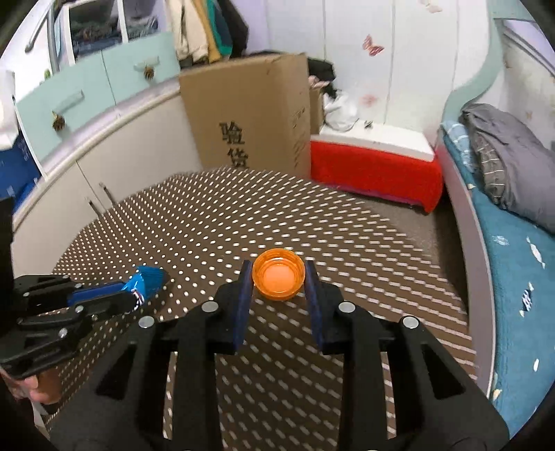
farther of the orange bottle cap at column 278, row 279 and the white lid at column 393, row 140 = The white lid.
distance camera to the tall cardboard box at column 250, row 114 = 68.2cm.
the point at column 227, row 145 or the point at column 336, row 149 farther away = The point at column 336, row 149.
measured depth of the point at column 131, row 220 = 25.2cm.
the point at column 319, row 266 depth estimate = 18.3cm.
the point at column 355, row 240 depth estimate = 19.8cm.
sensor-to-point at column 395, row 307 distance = 14.4cm.
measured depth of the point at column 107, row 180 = 53.1cm.
